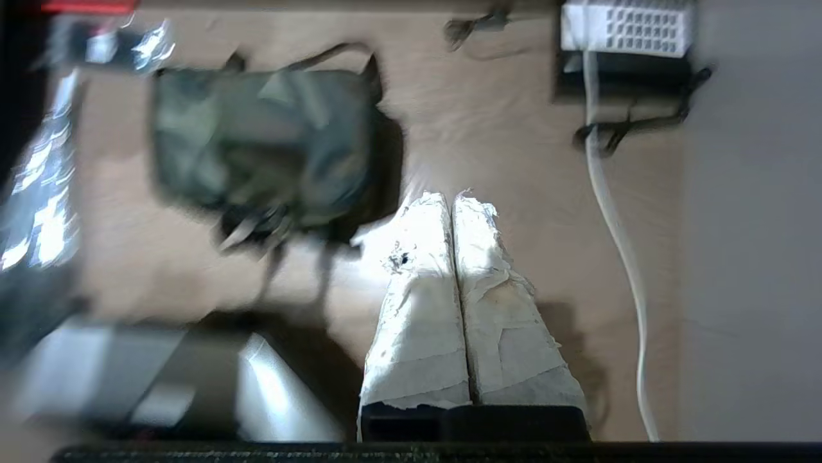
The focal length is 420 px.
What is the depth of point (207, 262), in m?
0.742
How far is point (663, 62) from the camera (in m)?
0.645
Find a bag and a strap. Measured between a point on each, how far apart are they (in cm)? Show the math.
Bag: at (264, 134), depth ≈ 56.7 cm
Strap: at (363, 49), depth ≈ 74.9 cm
Offset in the image plane ≈ 22.9 cm
Depth offset = 74.9 − 56.7 = 18.2 cm
Distance = √(offset in the image plane² + depth offset²) = √(22.9² + 18.2²) = 29.3 cm
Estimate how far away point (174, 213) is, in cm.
75.6
